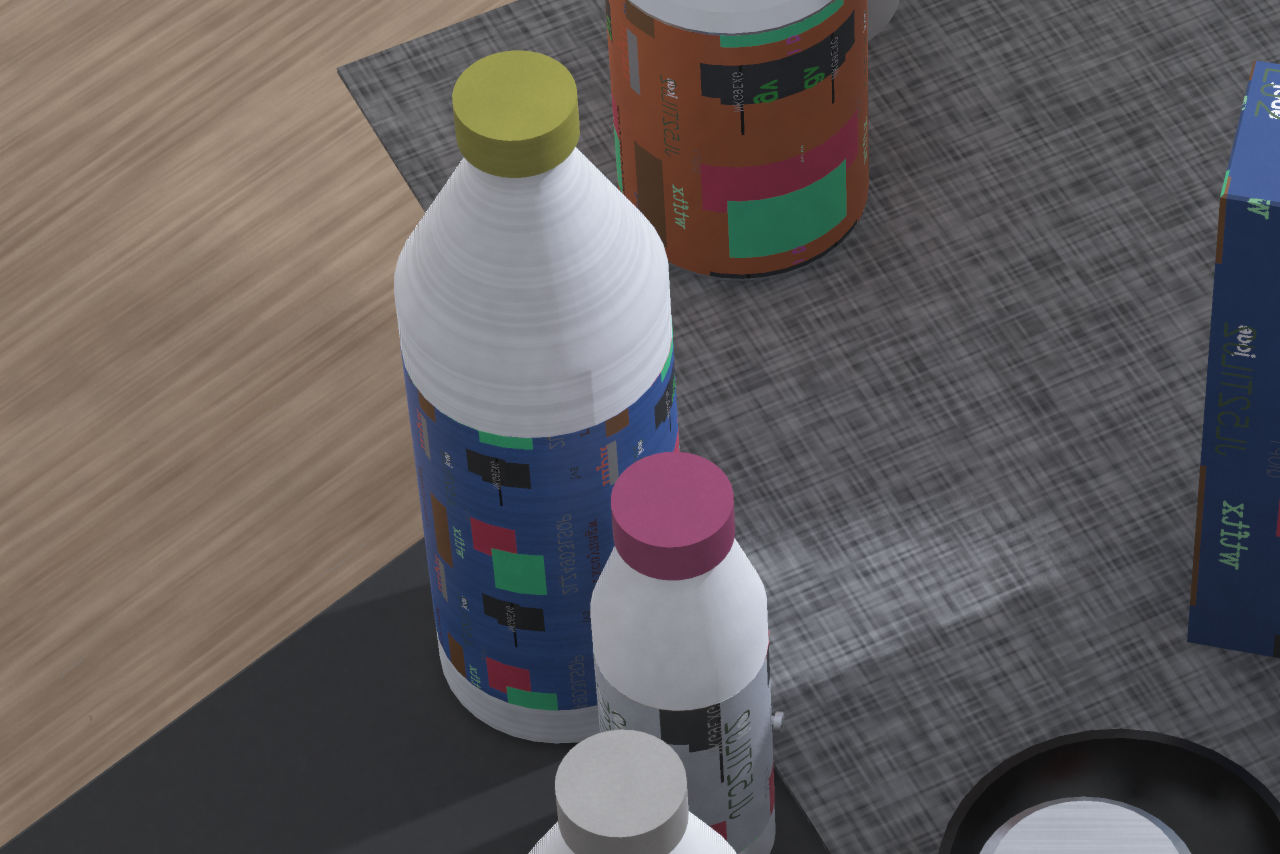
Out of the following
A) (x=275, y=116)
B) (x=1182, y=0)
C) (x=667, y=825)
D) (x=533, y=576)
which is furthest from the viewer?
(x=275, y=116)

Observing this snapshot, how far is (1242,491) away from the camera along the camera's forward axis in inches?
48.62

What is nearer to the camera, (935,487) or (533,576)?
(533,576)

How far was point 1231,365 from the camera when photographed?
1.198m

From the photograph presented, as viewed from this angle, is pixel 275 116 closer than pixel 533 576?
No

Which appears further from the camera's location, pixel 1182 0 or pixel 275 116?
pixel 275 116

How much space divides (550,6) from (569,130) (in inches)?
13.00

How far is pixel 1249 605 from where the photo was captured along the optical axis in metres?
1.270

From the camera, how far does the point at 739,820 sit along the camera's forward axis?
1.226 m

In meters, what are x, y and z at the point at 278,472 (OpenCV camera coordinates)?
(-0.165, 0.021, 2.165)

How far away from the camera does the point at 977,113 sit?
142.1 cm

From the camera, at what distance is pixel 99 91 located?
2.326 meters

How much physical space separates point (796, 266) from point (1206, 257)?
0.120 metres

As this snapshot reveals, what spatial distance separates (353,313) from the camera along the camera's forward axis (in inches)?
87.62

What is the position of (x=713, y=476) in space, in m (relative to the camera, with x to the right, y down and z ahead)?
(0.018, 0.012, 1.157)

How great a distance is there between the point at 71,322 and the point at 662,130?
933mm

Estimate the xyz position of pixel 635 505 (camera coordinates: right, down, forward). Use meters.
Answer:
(-0.001, 0.019, 1.153)

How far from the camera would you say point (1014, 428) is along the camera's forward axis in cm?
134.1

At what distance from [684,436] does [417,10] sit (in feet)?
3.401

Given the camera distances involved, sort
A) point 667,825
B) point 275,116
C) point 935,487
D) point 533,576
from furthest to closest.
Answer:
point 275,116
point 935,487
point 533,576
point 667,825

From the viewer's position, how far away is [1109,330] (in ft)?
4.473

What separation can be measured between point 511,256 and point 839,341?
0.234 meters

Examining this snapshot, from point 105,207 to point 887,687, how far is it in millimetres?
1058
